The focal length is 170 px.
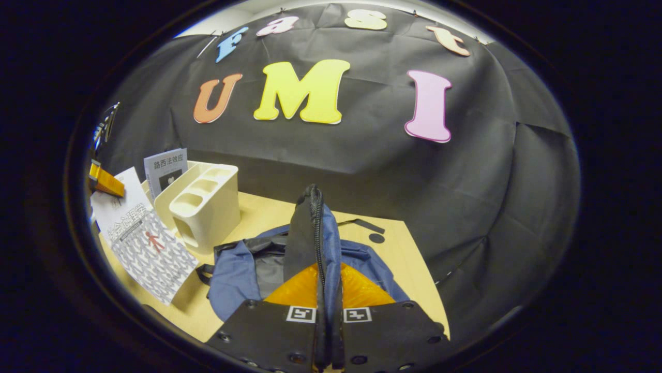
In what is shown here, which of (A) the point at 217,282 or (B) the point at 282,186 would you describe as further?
(B) the point at 282,186

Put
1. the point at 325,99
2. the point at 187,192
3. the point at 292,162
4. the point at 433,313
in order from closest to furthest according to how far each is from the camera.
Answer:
the point at 433,313
the point at 187,192
the point at 325,99
the point at 292,162

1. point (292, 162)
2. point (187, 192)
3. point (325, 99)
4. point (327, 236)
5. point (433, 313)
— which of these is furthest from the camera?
point (292, 162)

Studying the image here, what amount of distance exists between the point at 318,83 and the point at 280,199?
0.551 metres

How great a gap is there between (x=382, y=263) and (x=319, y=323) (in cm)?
33.1

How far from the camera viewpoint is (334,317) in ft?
0.229

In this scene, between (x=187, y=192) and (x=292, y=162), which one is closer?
(x=187, y=192)

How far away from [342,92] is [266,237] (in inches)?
22.50

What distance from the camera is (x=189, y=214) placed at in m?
0.265

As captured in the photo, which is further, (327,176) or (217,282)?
(327,176)

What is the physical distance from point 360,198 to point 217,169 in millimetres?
515

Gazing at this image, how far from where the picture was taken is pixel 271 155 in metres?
0.620

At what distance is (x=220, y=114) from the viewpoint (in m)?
0.576

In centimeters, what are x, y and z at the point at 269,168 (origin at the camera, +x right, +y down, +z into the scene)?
(-23.3, -15.4, 64.4)

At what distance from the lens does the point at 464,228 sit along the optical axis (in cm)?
54.0

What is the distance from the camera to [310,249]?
0.477 ft

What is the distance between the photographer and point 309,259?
0.143 meters

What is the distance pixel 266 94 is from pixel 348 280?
29.38 inches

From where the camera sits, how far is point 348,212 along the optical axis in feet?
2.199

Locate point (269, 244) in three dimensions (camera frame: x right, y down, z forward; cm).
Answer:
(-14.0, 11.6, 38.1)

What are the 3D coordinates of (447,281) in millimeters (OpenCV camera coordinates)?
(639, 481, 642)

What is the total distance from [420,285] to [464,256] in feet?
1.597

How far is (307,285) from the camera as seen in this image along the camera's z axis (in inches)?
4.01
